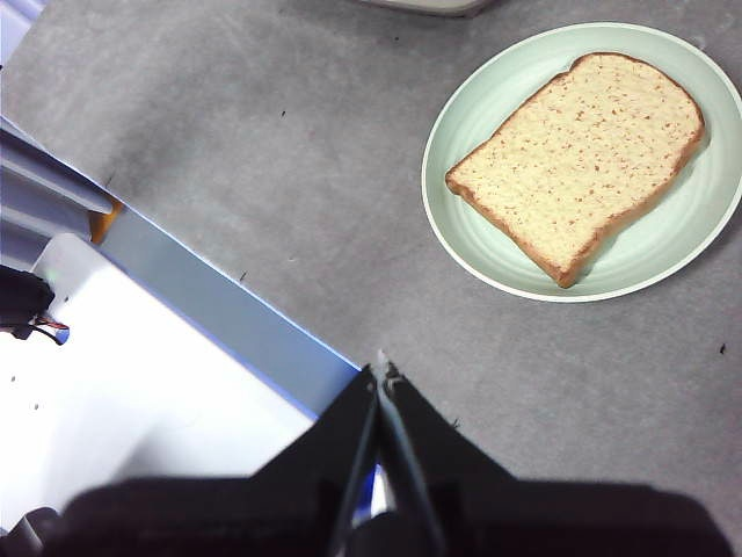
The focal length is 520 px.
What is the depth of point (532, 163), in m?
0.352
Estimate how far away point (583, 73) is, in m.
0.357
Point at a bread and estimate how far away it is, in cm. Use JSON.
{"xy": [591, 151], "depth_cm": 33.9}
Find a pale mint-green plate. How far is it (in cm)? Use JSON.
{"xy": [666, 238], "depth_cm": 31.9}
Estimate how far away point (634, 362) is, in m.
0.312
